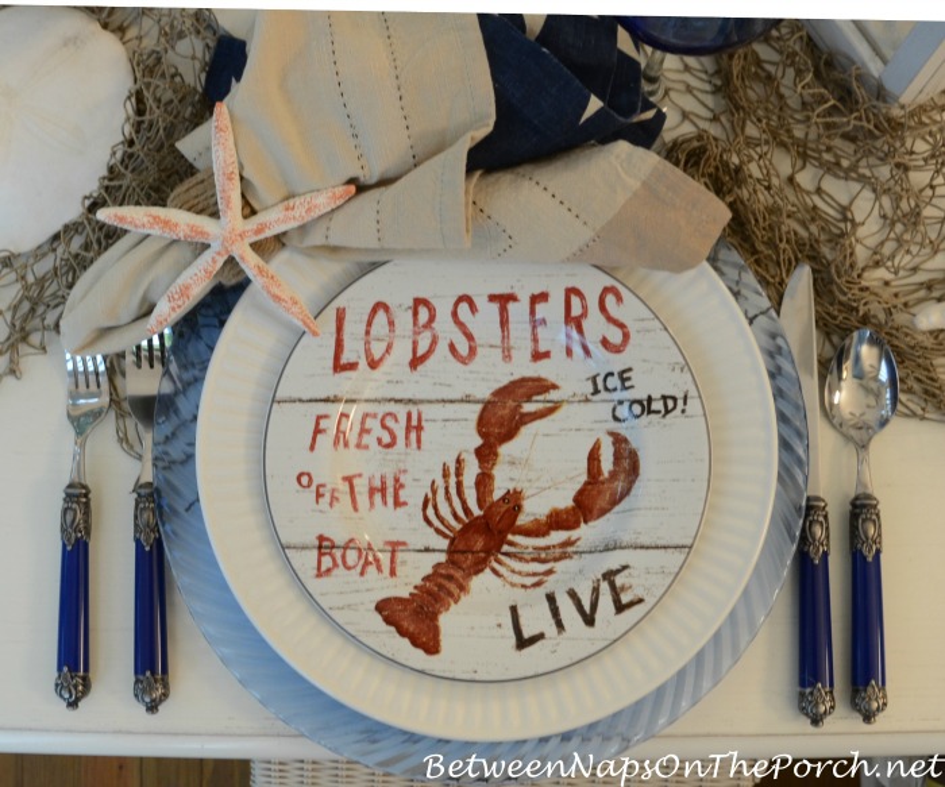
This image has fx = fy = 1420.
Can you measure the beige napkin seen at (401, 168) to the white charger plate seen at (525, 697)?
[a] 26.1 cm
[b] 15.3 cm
[a]

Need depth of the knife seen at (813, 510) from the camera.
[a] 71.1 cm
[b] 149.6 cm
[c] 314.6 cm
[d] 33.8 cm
[a]

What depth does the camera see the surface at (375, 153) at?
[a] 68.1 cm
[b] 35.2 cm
[a]

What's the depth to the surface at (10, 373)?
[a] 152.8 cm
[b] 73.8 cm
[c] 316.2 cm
[b]

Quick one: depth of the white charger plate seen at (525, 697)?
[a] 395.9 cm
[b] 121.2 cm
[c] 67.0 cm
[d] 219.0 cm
[c]

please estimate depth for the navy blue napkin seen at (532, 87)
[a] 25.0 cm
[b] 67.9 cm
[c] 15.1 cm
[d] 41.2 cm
[b]

